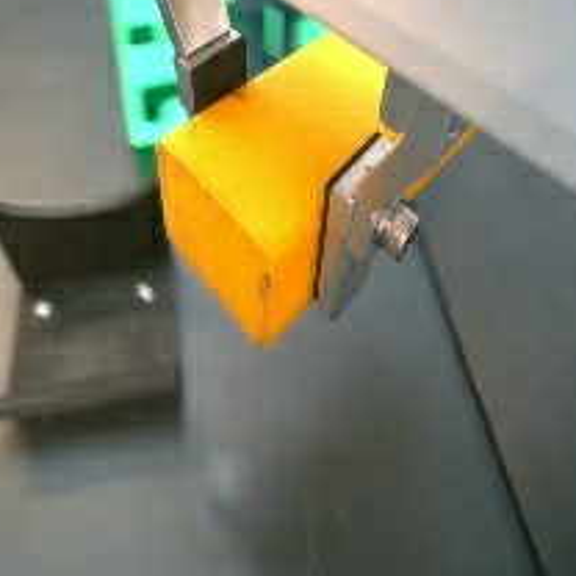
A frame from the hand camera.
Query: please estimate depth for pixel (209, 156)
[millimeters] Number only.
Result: 125
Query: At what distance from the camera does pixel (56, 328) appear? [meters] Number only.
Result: 0.303
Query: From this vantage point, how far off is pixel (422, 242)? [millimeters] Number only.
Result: 377
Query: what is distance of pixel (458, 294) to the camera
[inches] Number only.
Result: 13.2
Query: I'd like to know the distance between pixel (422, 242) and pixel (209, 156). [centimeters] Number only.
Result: 28.6
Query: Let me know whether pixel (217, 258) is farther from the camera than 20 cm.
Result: no
